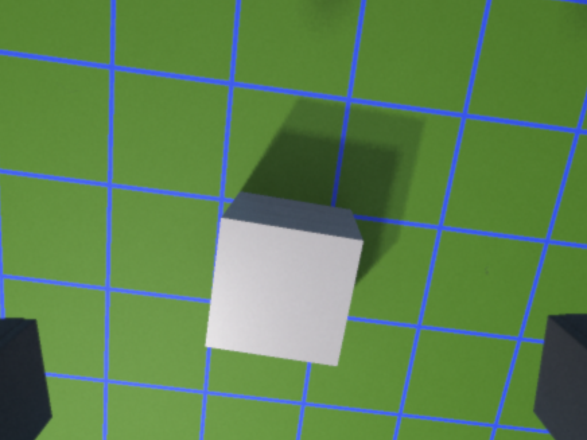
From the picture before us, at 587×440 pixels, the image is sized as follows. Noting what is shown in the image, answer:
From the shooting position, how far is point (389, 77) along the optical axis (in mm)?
226

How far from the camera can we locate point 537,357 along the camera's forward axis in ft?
0.842

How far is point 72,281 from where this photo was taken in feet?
0.831

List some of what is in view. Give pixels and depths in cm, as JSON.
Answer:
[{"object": "block", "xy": [283, 279], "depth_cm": 19.2}]

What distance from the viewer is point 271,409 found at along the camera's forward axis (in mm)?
268

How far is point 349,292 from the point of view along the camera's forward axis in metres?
0.193

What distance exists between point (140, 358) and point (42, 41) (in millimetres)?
160

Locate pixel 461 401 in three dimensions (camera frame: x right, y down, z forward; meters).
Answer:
(0.092, 0.099, 0.264)

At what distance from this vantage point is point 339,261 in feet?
0.623

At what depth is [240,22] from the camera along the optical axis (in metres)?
0.222

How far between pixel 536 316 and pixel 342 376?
0.105 metres

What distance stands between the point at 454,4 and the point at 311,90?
0.071 metres

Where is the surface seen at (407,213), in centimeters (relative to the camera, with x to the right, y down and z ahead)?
(5.6, -0.3, 24.0)

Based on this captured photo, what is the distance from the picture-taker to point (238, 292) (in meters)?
0.194
